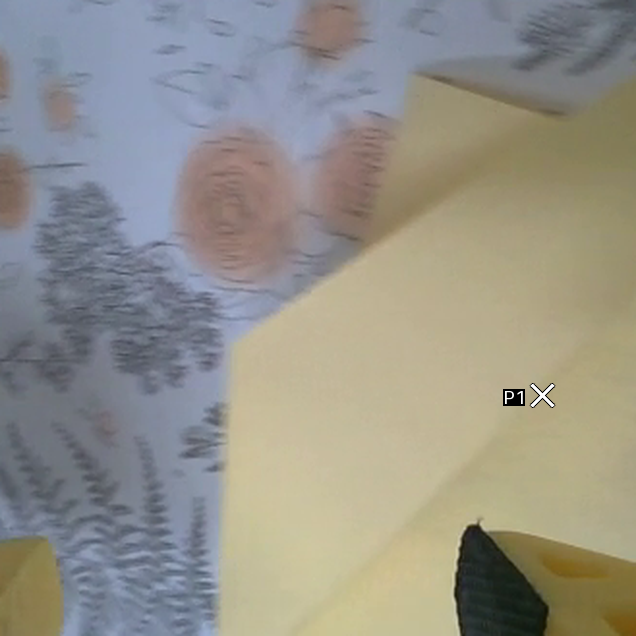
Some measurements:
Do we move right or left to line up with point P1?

right

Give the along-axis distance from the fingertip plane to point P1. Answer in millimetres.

61 millimeters

